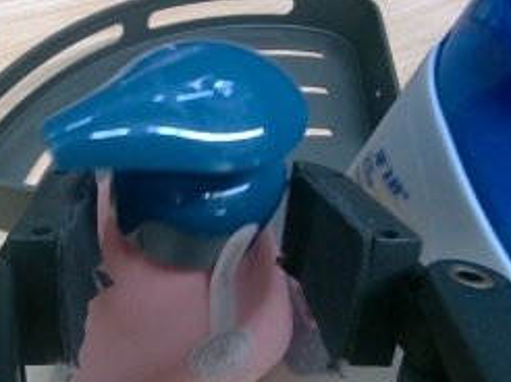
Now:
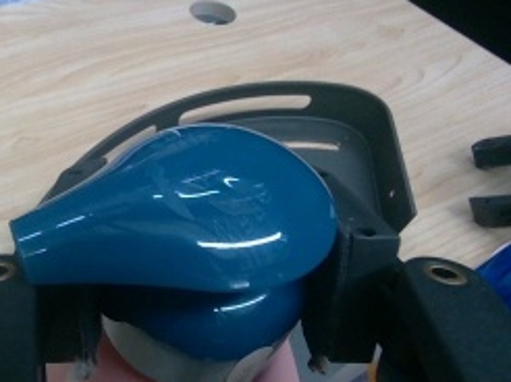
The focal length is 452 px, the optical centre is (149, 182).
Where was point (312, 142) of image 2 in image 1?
[295, 50]
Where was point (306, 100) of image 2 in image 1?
[289, 4]
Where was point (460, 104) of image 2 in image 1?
[457, 17]
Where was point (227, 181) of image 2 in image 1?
moved
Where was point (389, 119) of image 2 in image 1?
[379, 21]
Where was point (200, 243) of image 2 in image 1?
moved
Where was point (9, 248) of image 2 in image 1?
out of view
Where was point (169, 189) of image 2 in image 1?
moved
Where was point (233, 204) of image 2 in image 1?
moved
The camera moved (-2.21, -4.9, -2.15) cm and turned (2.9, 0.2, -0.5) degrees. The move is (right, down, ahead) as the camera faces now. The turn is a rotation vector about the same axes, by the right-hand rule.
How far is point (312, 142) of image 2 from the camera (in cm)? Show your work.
In image 1: (295, 50)
Lens distortion: small
Corrected for the turn = (295, 50) rotated by (-2.9, -0.2, 0.5) degrees = (292, 76)
Disparity in y = 76 - 142 = -66 px
Pixels from centre = 76 - 182 = -106 px
Depth = (focal length * move down - pixels from centre * move ahead) / disparity = (452 * (-4.9) - (-106) * (-2.15)) / (-66) = (-2214.8 - 227.9) / (-66) = -2442.7 / (-66) = 37.0 cm
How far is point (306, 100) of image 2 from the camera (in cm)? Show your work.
In image 1: (289, 4)
Lens distortion: small
Corrected for the turn = (289, 4) rotated by (-2.9, -0.2, 0.5) degrees = (286, 31)
Disparity in y = 31 - 100 = -69 px
Pixels from centre = 31 - 182 = -151 px
Depth = (focal length * move down - pixels from centre * move ahead) / disparity = (452 * (-4.9) - (-151) * (-2.15)) / (-69) = (-2214.8 - 324.65) / (-69) = -2539.45 / (-69) = 36.8 cm
